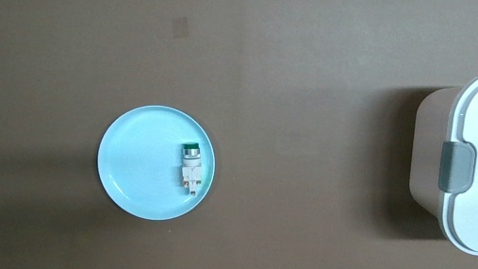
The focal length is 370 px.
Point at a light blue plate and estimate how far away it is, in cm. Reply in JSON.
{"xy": [140, 159], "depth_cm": 59.0}
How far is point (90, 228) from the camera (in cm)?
61.0
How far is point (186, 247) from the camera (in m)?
0.62
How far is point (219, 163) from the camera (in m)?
0.60
